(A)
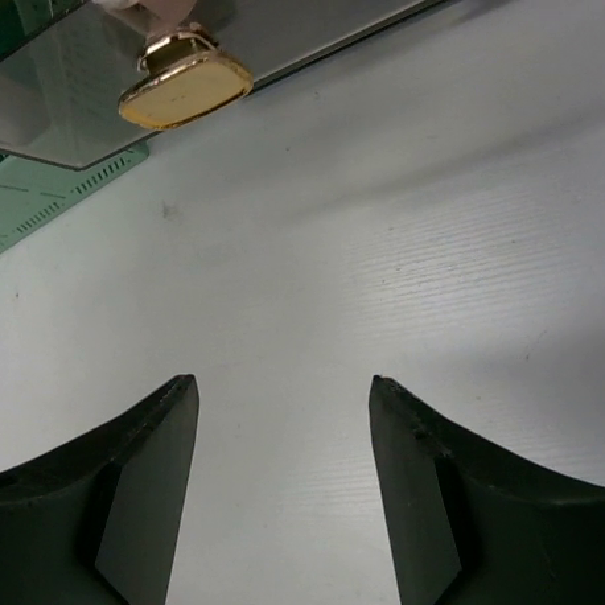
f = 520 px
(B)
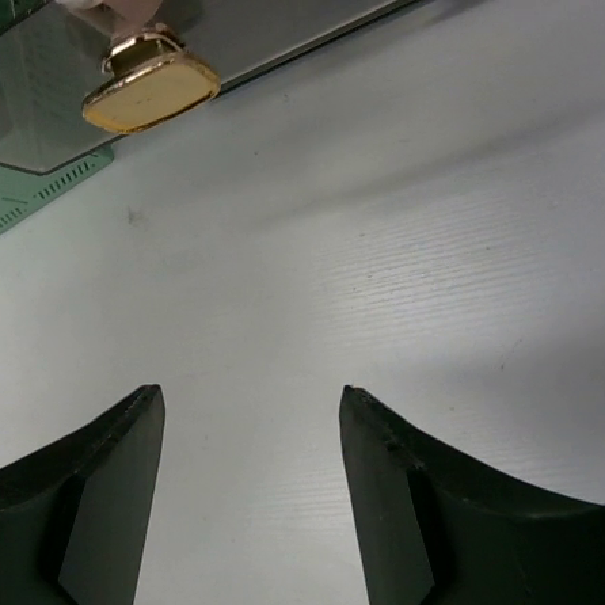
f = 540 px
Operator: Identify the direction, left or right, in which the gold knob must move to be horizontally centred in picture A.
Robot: Right
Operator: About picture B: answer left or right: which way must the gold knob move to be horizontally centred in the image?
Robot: Right
